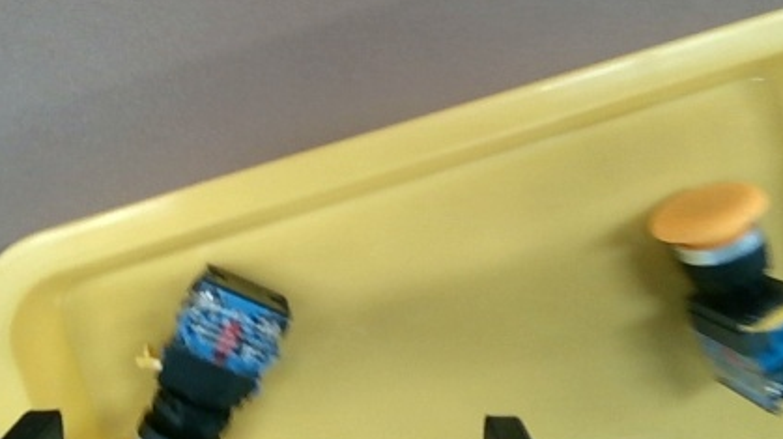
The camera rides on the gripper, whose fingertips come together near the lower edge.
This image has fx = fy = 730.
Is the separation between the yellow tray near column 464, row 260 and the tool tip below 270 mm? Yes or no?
yes
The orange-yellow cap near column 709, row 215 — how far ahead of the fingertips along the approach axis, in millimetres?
about 99 mm
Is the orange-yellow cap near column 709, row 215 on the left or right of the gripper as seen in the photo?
right
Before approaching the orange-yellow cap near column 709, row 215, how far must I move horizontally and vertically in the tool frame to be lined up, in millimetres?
right: 149 mm / up: 32 mm
